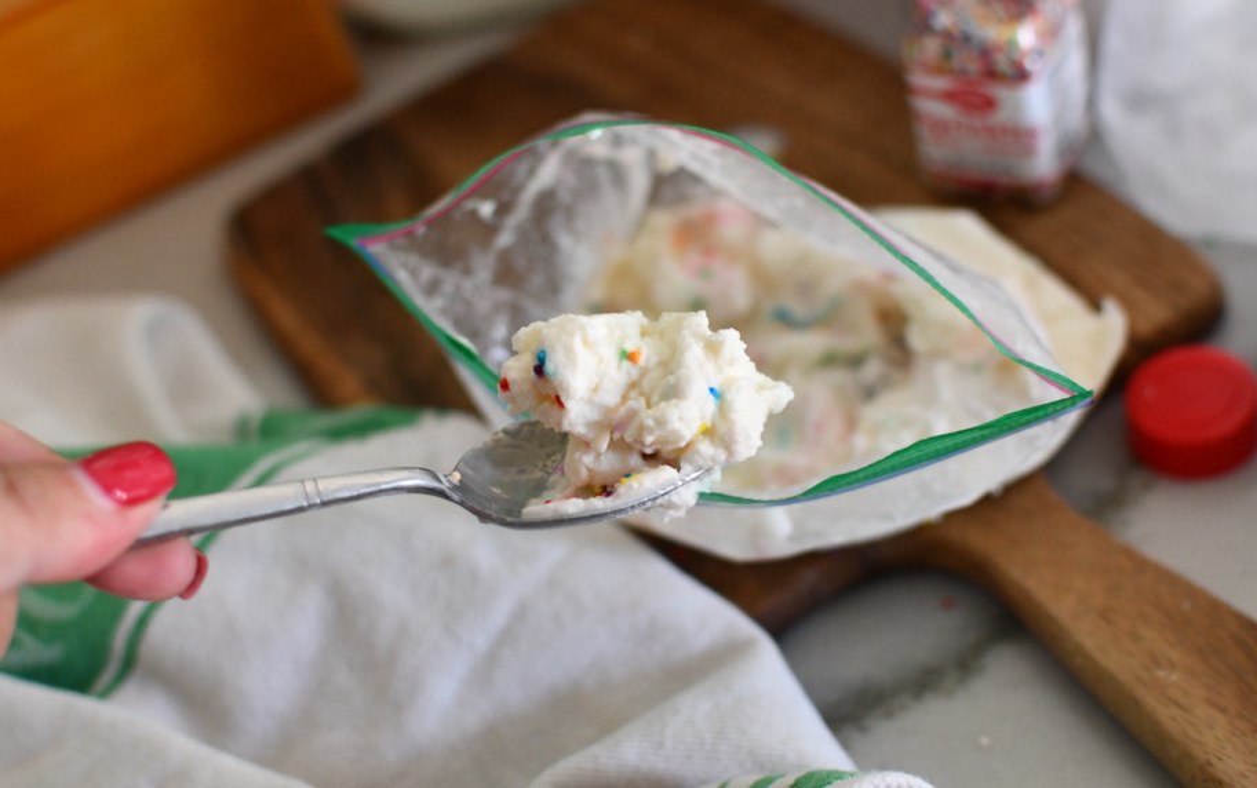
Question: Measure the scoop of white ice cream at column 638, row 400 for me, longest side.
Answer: 1.9 in.

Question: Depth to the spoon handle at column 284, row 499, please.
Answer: 12.8 in.

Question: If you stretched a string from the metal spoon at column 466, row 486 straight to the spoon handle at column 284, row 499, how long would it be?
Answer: 1.5 in.

